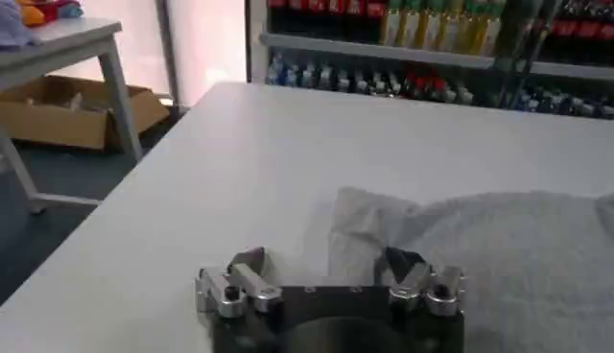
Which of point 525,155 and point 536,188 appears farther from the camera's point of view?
point 525,155

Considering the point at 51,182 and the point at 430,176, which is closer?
the point at 430,176

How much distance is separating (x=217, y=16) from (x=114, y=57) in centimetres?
101.0

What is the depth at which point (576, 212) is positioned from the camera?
0.295 meters

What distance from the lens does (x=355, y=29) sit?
118.6 centimetres

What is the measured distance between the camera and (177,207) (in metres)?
0.266

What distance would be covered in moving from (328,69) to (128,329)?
128.0cm

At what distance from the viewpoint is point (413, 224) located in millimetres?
260

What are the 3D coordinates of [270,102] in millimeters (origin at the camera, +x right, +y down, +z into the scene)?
(-57, -117, 473)

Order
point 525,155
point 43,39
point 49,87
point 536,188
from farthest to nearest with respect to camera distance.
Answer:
point 49,87
point 43,39
point 525,155
point 536,188

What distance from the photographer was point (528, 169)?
36.9cm

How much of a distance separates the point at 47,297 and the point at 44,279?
0.051 feet

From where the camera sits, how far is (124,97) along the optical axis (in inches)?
38.14

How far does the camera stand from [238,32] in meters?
1.785

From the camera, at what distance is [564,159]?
0.397 meters

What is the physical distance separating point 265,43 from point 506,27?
0.878m

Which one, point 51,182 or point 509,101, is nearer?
point 509,101

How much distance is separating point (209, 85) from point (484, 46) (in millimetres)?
1504

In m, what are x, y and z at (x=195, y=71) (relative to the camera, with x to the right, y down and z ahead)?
(-0.687, -0.665, 1.922)

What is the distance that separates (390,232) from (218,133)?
236 mm

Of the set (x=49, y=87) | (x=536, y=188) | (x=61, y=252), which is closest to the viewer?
(x=61, y=252)

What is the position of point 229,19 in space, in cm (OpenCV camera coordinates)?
(-43.6, -89.6, 175.4)

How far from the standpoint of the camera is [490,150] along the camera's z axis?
40.1 cm
